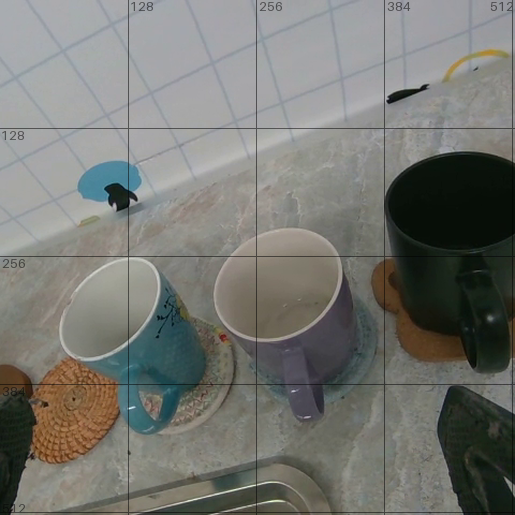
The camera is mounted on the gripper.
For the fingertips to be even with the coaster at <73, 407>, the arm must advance 21.1 cm.
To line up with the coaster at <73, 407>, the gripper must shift left.
